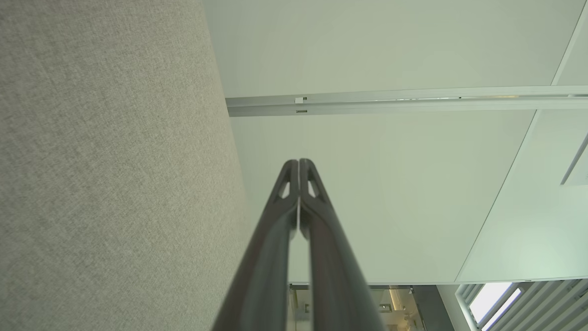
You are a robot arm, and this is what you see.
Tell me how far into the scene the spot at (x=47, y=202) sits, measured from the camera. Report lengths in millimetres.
The depth is 130 mm.
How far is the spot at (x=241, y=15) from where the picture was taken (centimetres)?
The spot at (x=241, y=15) sits about 61 cm away.
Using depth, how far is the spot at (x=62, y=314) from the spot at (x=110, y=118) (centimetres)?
Straight line: 13 cm.
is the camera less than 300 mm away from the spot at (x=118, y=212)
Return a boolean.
true
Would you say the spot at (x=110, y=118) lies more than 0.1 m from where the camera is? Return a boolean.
true
